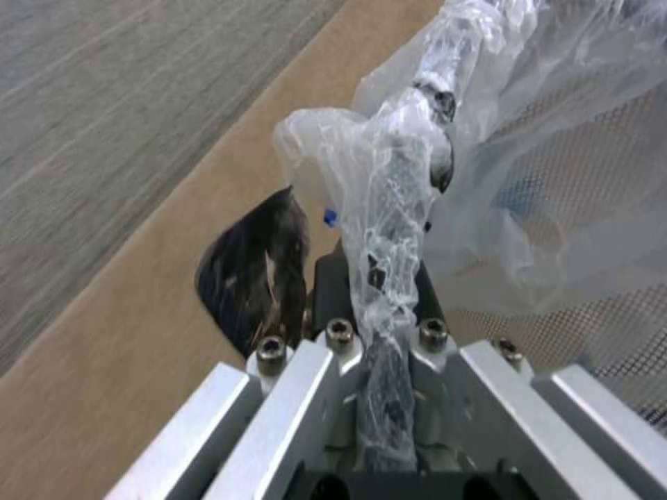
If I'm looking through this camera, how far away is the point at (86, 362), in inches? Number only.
14.6
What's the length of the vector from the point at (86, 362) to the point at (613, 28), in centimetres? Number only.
48.7
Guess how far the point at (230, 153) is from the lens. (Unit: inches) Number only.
21.2
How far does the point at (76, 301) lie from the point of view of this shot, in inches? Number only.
15.4
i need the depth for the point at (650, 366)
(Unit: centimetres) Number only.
18.1
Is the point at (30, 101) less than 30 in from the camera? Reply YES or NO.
YES
